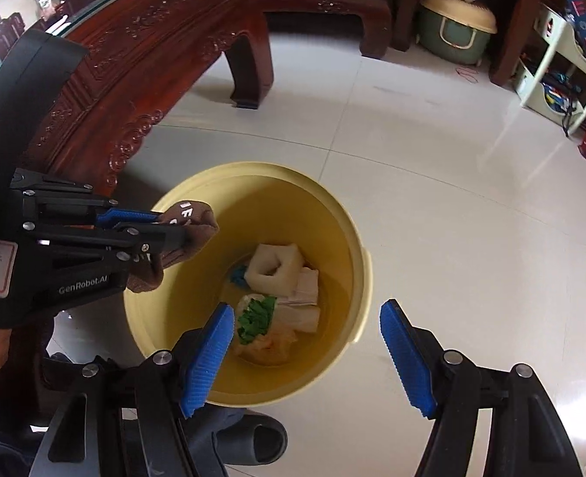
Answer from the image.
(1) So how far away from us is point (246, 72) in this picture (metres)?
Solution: 0.623
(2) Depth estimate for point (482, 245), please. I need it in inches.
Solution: 20.6
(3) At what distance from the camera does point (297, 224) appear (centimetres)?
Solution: 41.2
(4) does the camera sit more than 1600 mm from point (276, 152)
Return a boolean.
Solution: false
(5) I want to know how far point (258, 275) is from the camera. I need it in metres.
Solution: 0.476
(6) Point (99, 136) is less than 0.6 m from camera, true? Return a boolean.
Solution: true
